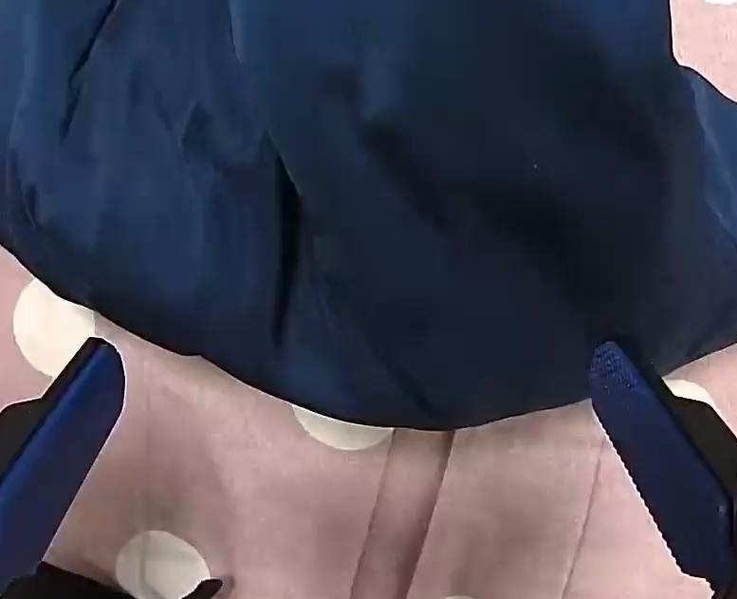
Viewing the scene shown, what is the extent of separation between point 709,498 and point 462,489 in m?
0.28

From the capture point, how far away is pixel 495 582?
0.34 m

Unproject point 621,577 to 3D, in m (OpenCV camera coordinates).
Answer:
(0.164, 0.192, 0.330)

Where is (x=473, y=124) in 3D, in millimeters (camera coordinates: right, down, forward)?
(20, -33, 107)

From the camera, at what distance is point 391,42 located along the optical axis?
99mm

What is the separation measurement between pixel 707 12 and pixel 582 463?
30.8 centimetres

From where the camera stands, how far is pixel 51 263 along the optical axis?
229mm

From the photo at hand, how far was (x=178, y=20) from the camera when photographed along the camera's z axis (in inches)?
7.32

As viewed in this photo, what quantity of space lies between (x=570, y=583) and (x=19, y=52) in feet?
1.47

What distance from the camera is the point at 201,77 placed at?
17.7cm

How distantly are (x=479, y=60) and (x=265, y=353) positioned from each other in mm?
140

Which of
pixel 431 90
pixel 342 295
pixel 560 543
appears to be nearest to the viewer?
pixel 431 90

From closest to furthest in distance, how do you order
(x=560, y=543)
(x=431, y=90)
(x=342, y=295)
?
(x=431, y=90), (x=342, y=295), (x=560, y=543)

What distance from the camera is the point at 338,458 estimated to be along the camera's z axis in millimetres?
351

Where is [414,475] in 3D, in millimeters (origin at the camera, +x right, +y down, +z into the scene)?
(28, 108, 345)

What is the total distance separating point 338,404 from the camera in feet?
0.72

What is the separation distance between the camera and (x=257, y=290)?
196 millimetres

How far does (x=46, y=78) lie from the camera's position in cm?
22.5

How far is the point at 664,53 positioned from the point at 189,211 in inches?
6.10

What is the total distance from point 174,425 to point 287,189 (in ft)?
0.77

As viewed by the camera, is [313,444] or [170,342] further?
[313,444]

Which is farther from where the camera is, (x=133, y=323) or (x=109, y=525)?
(x=109, y=525)

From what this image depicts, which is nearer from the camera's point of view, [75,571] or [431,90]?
[431,90]
